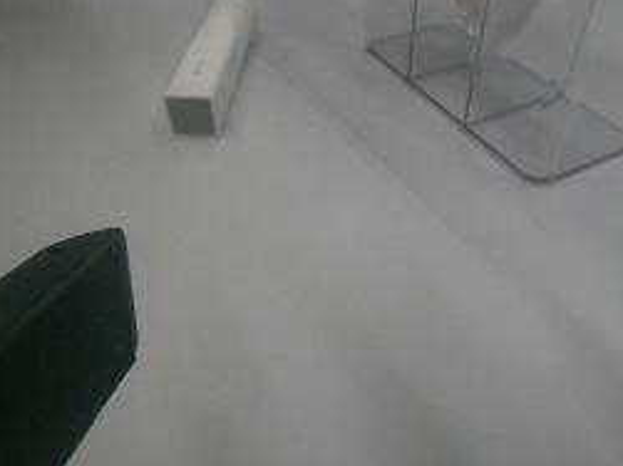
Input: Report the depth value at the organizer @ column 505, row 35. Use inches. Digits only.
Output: 7.0
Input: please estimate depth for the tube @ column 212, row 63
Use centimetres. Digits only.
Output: 21.9
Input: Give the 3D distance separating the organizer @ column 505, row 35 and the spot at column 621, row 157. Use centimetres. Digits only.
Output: 7.4
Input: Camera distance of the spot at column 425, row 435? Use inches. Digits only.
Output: 5.1
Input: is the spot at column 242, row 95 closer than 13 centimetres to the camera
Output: no
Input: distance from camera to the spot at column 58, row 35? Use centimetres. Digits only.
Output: 28.2
